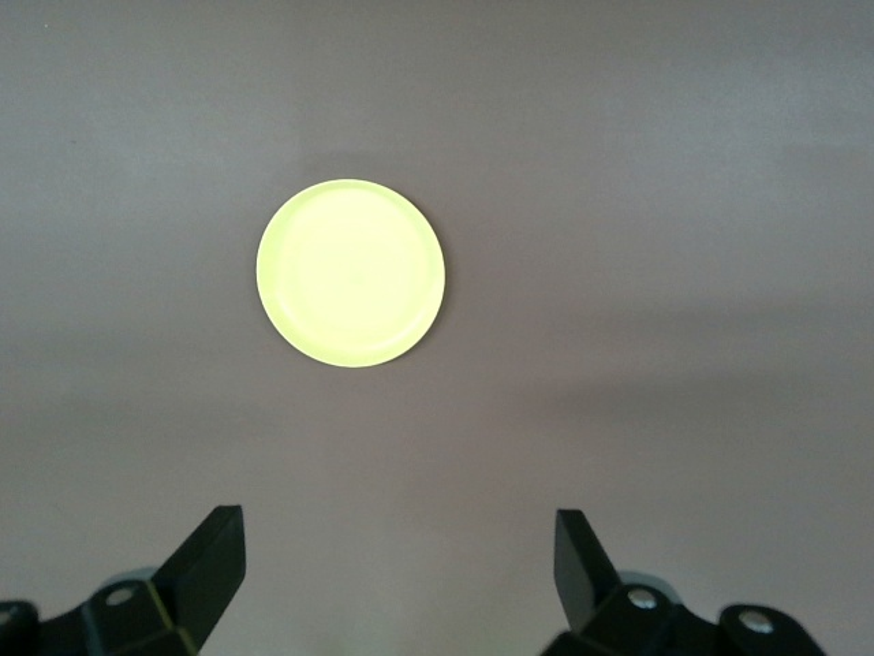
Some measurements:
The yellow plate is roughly 18.4 cm across.
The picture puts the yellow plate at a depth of 52.4 cm.
